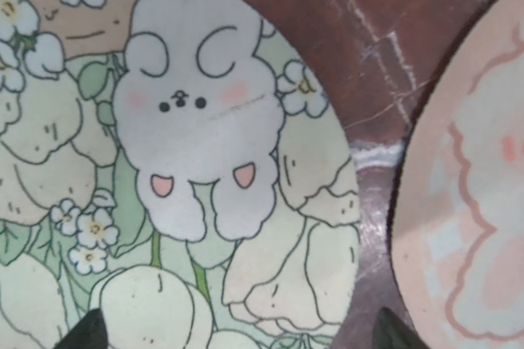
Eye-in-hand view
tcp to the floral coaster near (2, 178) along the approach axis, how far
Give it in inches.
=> 1.2
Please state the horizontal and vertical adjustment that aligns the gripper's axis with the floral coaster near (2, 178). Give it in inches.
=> left by 3.1, up by 1.0
